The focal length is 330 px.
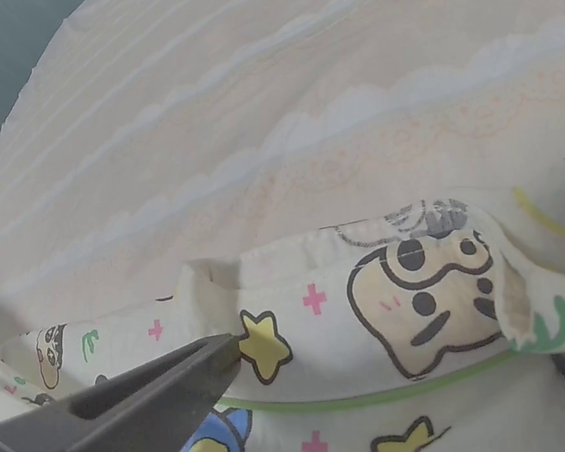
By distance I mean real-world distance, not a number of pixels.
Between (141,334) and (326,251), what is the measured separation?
8.8 centimetres

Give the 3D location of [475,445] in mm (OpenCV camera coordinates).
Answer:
(43, 56, 67)

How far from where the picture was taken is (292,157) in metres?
0.13

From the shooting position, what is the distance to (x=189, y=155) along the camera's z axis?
17.0 cm

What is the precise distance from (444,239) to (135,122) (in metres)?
0.22

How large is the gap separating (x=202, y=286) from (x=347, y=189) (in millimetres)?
58

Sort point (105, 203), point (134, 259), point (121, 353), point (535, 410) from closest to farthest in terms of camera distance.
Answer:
1. point (535, 410)
2. point (121, 353)
3. point (134, 259)
4. point (105, 203)

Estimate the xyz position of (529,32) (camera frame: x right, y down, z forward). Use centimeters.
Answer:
(8.4, -6.8, 8.4)

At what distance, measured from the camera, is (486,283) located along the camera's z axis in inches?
2.93

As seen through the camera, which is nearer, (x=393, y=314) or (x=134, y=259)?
(x=393, y=314)

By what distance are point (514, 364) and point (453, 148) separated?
0.210 feet

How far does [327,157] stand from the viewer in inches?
4.65

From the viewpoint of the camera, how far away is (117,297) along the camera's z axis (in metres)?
0.17

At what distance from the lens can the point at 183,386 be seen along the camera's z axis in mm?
79

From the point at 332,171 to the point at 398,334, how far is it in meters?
0.06

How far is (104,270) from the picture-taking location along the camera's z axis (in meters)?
0.18

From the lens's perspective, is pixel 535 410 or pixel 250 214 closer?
pixel 535 410

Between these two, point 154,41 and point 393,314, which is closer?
point 393,314

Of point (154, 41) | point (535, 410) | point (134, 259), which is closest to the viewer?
point (535, 410)

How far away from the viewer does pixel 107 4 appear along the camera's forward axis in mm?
594

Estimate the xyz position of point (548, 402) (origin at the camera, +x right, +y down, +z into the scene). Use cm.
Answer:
(5.8, 4.5, 5.9)

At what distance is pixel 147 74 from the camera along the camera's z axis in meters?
0.25
